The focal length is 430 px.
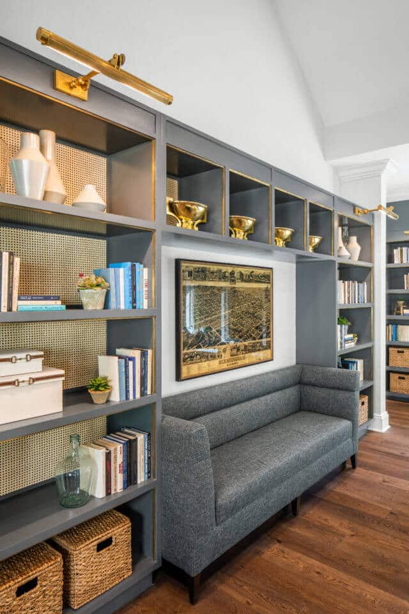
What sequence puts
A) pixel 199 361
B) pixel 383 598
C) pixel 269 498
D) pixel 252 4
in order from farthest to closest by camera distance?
1. pixel 252 4
2. pixel 199 361
3. pixel 269 498
4. pixel 383 598

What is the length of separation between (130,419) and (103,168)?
1347 mm

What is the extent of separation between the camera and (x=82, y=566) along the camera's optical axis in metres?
1.83

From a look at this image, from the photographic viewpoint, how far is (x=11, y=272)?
5.26ft

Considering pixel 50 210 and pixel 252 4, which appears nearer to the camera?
pixel 50 210

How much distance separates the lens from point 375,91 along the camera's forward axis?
4098 millimetres

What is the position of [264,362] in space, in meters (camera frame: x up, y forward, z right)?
(-0.48, 3.69, 0.51)

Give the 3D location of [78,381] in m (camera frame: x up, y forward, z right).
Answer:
(-0.39, 2.22, -0.65)

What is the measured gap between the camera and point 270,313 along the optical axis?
12.3 ft

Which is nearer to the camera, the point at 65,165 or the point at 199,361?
the point at 65,165

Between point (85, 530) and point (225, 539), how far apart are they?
0.70 metres

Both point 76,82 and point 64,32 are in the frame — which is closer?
point 76,82

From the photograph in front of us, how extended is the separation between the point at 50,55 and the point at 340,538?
10.1ft

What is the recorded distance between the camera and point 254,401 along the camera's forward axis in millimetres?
3264

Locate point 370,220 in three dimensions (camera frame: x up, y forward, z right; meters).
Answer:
(0.94, 4.65, 1.79)

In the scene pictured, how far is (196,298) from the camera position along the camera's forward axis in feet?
9.64

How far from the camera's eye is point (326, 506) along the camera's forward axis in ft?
9.76

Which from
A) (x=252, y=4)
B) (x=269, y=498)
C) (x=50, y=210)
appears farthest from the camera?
(x=252, y=4)

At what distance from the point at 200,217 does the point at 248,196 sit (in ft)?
2.33

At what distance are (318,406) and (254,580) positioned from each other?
1811 millimetres

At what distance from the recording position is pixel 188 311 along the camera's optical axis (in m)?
2.87

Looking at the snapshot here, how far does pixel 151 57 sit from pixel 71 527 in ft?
8.64

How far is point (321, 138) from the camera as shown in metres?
4.55
